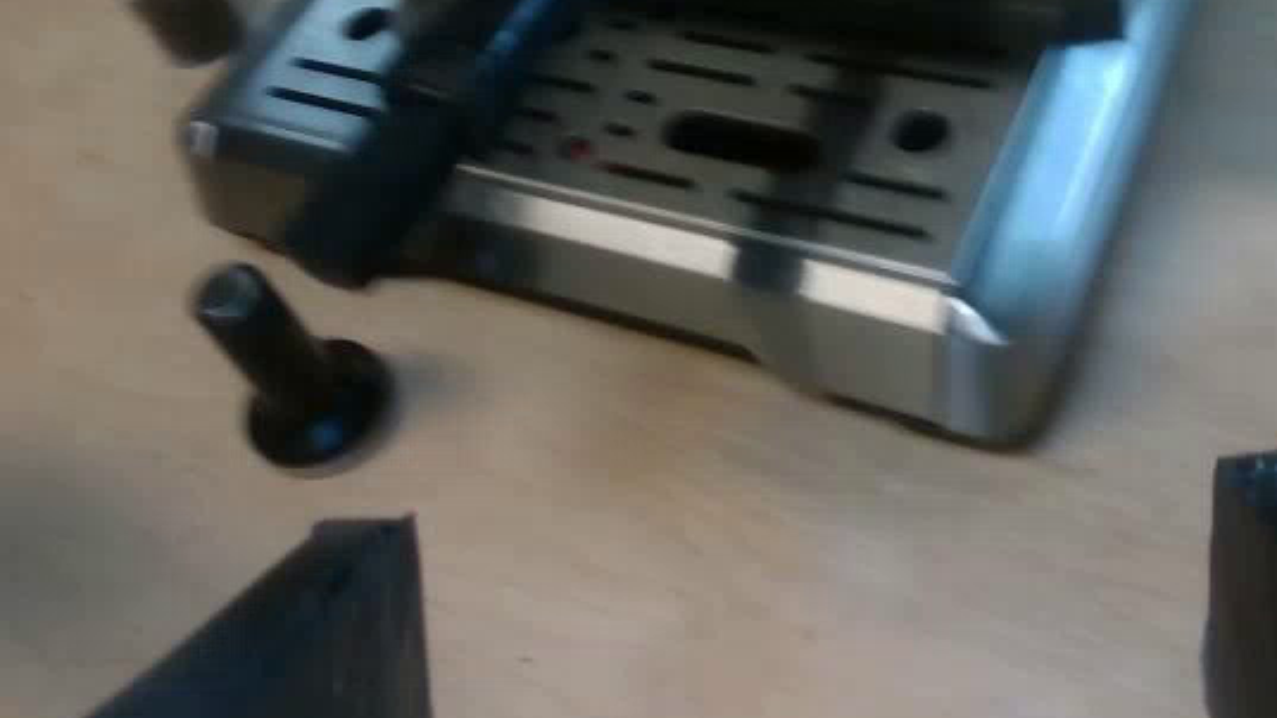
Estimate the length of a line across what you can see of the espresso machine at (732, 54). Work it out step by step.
Physical size ≈ 33.8 cm
Endpoints: (244, 52), (1171, 57)
Size in pixels = √((1171 − 244)² + (57 − 52)²) = 927 px
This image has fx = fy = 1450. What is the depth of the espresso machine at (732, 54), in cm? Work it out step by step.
Distance from the camera = focal length × physical size / size in pixels = 1450 × 33.8 / 927 = 52.9 cm
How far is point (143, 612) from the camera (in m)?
0.467
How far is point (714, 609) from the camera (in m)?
0.428
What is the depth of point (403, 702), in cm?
10.6
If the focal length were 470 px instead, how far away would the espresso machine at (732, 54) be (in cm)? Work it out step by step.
Distance from the camera = focal length × physical size / size in pixels = 470 × 33.8 / 927 = 17.1 cm
